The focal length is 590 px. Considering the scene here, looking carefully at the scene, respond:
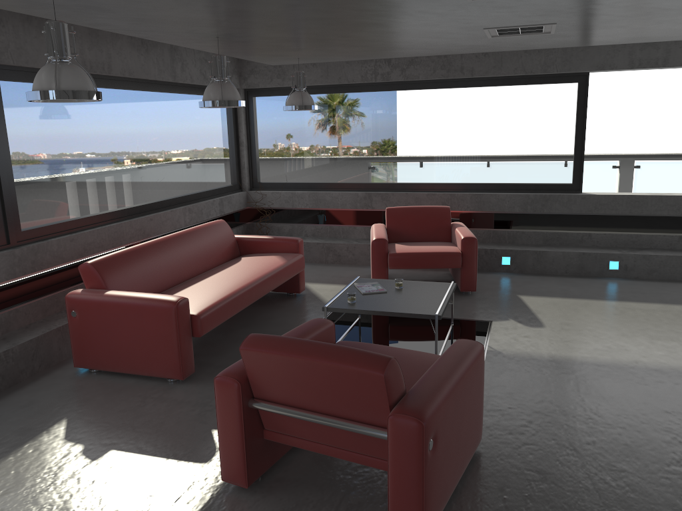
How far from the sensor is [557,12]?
4.18 metres

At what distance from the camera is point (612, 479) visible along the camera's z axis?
10.5ft

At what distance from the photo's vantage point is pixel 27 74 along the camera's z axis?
5.09 metres

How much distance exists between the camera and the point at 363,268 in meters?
7.99

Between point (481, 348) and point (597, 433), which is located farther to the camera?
point (597, 433)

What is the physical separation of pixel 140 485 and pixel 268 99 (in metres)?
6.49

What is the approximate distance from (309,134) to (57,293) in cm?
439

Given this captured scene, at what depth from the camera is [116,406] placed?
13.7 feet

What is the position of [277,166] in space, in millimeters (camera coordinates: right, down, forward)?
(-954, -1333, 8858)

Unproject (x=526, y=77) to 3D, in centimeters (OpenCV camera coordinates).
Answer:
(235, -226, 749)

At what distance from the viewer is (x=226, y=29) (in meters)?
4.50

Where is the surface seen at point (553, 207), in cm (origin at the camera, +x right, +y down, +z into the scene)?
(274, -61, 761)

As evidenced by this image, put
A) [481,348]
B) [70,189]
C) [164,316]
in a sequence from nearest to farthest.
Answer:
1. [481,348]
2. [164,316]
3. [70,189]

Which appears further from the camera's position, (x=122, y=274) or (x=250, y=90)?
(x=250, y=90)

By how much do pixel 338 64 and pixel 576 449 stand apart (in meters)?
6.10

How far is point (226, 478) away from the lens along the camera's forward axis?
3173 mm

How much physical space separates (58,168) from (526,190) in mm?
5563

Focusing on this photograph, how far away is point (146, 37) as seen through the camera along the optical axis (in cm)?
479

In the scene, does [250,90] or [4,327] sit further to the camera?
[250,90]

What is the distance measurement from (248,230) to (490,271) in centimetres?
366

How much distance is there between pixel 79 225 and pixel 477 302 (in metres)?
4.13

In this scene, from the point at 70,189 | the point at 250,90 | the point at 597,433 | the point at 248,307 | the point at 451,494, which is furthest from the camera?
the point at 250,90

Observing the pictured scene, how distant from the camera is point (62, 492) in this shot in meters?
3.20
